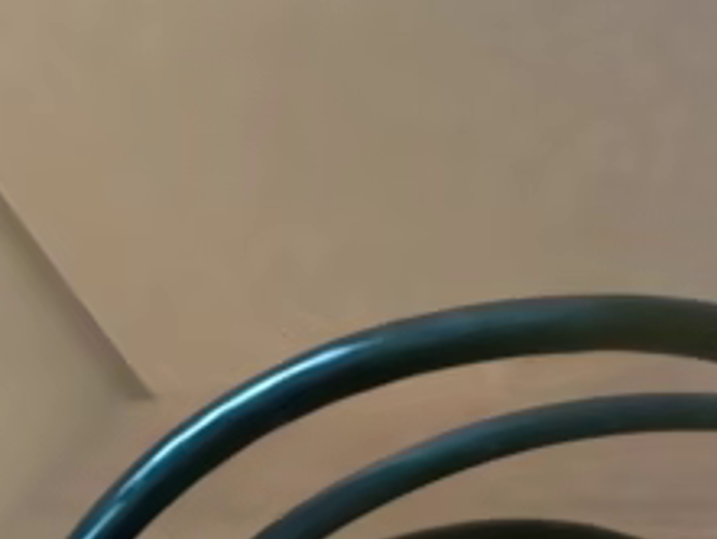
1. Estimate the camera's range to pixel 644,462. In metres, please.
0.508 m.
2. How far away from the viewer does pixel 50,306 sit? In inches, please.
39.2 in.
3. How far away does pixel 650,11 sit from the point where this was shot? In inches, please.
19.3 in.
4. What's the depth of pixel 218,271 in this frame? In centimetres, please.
79.6 cm.
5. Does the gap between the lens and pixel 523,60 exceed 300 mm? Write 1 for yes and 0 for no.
1
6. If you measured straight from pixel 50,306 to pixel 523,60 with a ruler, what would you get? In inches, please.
23.9 in.
